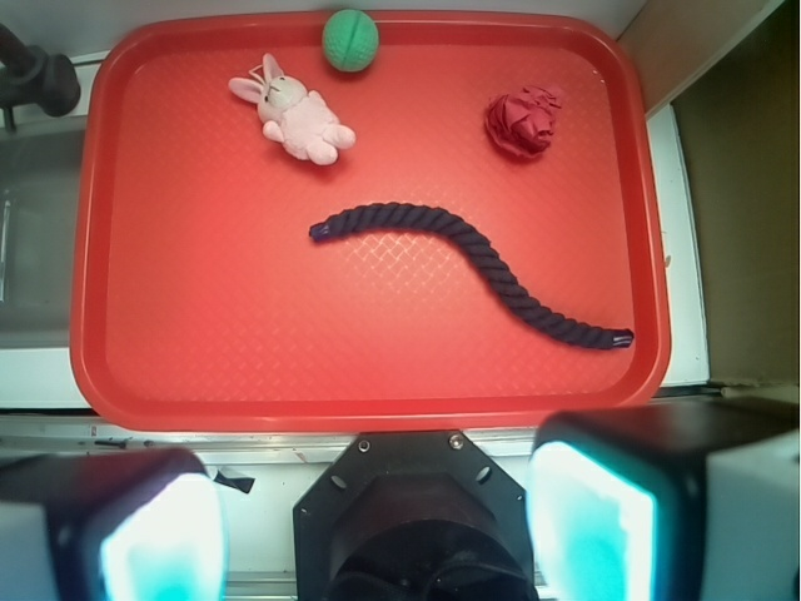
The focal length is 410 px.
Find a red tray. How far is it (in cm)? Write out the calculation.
Position in the image: (188, 324)
Edges: (79, 221), (657, 221)
Apparent size = 657 - 79 = 578 px
True size ≈ 40.7 cm
Distance = focal length × true size / apparent size = 410 × 40.7 / 578 = 28.9 cm
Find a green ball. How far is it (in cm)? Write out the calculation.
Position in the image: (351, 39)
Edges: (322, 40), (379, 40)
Apparent size = 379 - 322 = 57 px
True size ≈ 4.0 cm
Distance = focal length × true size / apparent size = 410 × 4.0 / 57 = 28.8 cm
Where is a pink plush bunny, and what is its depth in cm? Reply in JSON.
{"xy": [298, 117], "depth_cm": 26.4}
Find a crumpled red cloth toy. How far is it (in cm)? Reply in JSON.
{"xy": [525, 122], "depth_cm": 26.0}
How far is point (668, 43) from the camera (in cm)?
25.5
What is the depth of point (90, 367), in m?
0.267
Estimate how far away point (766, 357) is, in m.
0.243
